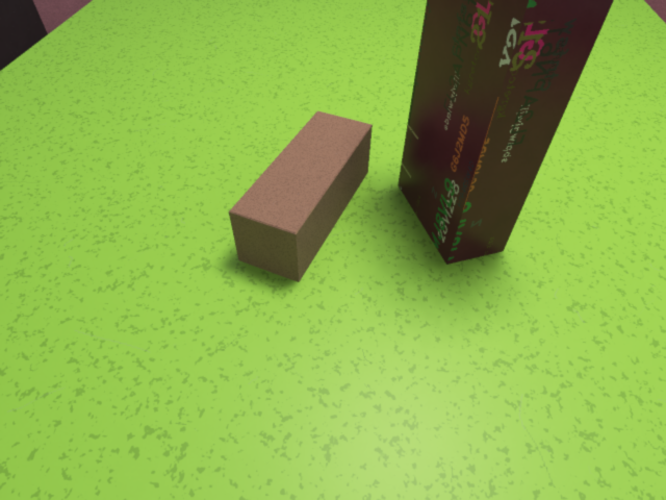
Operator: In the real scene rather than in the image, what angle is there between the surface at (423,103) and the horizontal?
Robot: 90 deg
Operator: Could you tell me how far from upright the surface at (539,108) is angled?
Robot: 0 deg
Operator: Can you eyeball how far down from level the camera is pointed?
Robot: 48 deg
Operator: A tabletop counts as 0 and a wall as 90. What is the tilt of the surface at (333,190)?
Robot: 89 deg
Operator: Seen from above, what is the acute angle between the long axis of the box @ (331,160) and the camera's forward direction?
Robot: 23 deg
